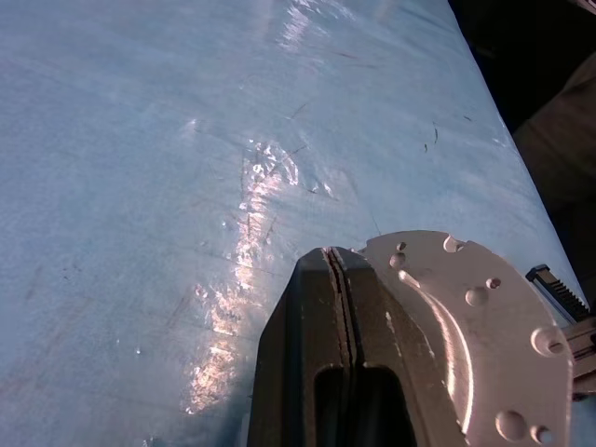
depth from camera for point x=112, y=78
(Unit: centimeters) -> 23.6 centimeters
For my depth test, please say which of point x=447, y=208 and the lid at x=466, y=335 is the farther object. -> point x=447, y=208
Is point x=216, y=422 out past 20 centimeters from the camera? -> nope
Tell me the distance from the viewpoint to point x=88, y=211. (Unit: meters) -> 0.173 meters
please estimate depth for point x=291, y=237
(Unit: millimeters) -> 204 millimeters
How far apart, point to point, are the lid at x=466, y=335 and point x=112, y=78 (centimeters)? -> 25.1 centimeters
